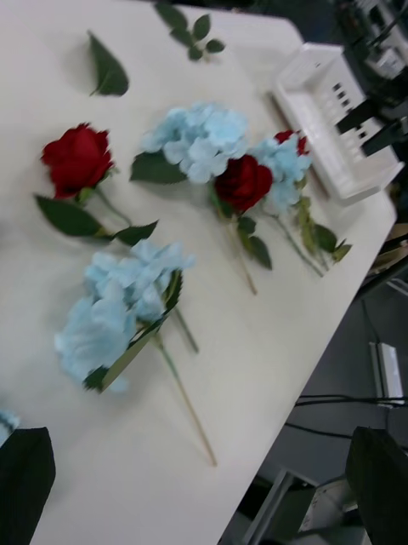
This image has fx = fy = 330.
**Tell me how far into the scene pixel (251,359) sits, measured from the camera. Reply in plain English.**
Estimated at 0.505 meters.

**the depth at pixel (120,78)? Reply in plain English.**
About 0.507 meters from the camera.

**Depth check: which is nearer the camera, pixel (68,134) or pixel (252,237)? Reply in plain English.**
Pixel (68,134) is nearer the lens.

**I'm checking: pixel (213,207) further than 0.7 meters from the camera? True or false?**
false

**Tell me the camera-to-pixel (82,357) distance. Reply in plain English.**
Close to 0.320 meters.

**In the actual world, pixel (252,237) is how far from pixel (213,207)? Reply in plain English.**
0.086 meters

